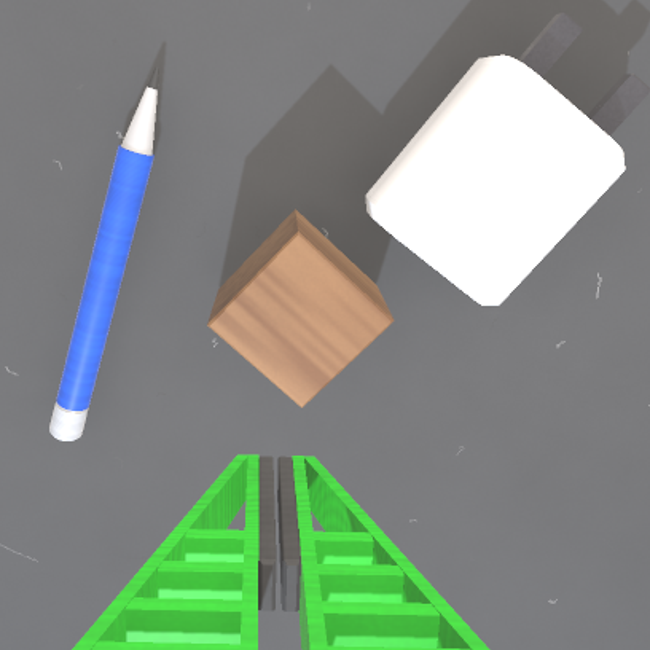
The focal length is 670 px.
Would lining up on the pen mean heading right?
nope
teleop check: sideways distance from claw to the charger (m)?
right 0.053 m
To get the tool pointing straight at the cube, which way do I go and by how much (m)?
right 0.006 m, up 0.011 m
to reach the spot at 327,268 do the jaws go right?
yep
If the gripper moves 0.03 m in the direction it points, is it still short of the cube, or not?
yep
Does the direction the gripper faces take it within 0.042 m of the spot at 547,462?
nope
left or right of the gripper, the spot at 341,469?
right
